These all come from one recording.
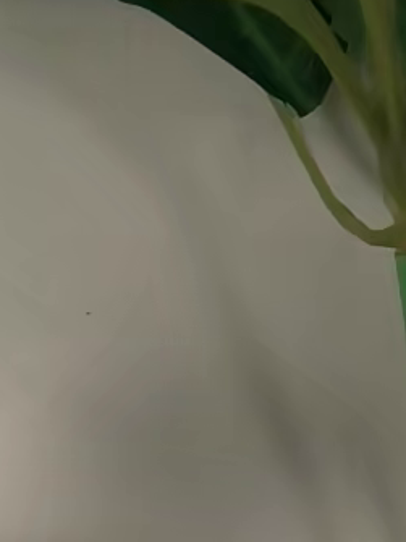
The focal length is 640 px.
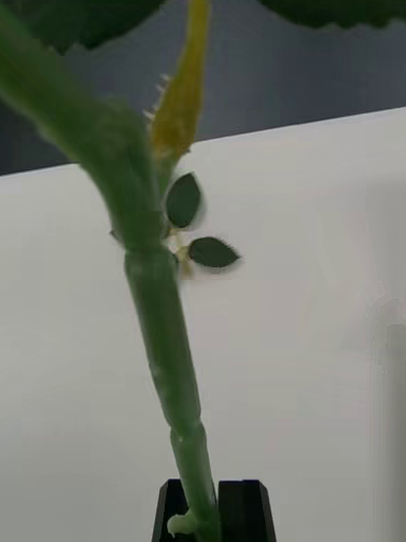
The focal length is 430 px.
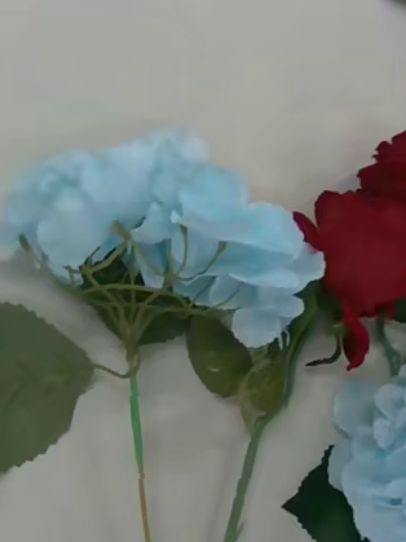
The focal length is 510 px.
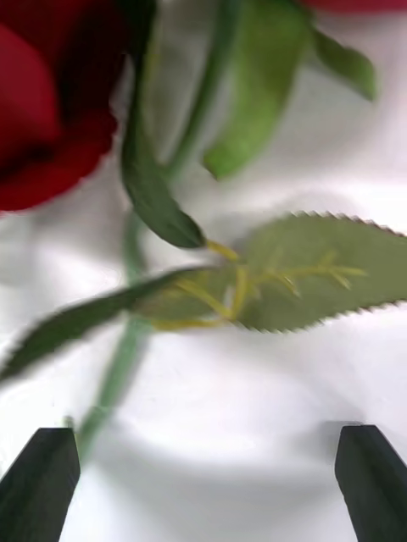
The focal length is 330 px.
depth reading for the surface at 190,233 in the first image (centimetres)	11
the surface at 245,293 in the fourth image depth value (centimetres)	9
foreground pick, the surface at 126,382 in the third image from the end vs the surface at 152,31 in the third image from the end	surface at 126,382 in the third image from the end
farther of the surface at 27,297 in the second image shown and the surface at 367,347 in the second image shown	surface at 27,297 in the second image shown
